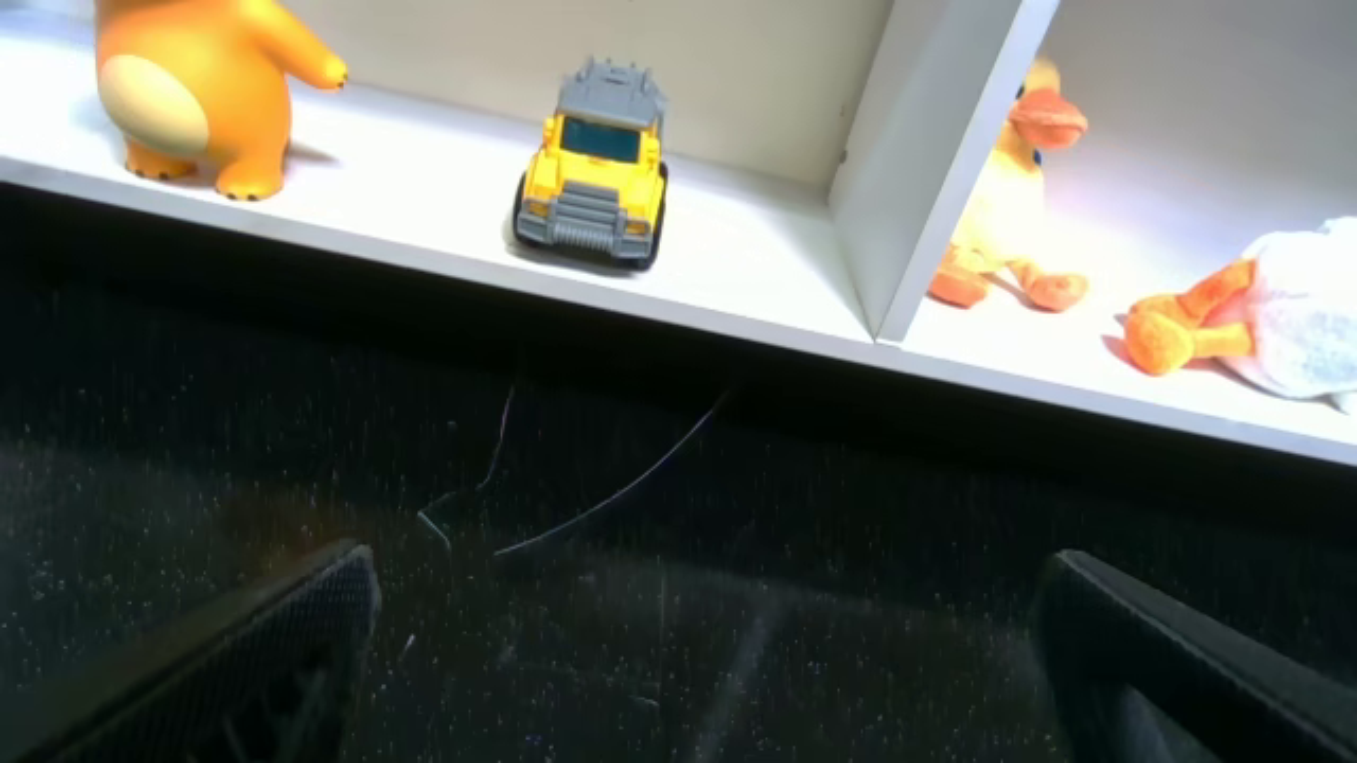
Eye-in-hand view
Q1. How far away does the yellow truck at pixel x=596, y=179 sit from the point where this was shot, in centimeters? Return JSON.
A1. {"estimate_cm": 27.4}

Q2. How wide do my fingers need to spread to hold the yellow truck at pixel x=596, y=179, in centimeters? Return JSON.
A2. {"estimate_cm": 5.3}

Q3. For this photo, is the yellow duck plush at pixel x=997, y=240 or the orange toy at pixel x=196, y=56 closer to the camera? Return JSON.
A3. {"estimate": "orange toy"}

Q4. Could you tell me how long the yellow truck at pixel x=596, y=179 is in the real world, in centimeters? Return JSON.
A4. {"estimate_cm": 8.0}

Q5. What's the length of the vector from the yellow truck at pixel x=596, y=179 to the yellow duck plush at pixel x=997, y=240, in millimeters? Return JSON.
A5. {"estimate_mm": 212}

